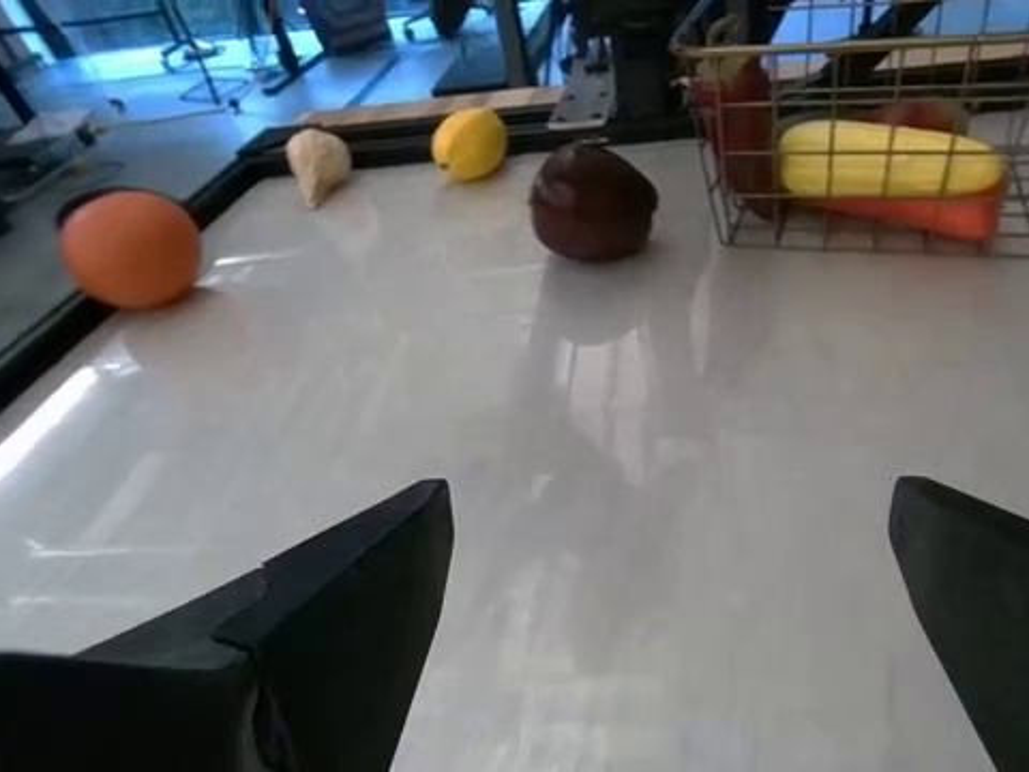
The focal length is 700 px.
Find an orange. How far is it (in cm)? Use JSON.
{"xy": [131, 247], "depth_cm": 42.9}
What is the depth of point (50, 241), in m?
2.663
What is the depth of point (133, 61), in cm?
415.7
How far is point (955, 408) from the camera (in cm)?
30.0
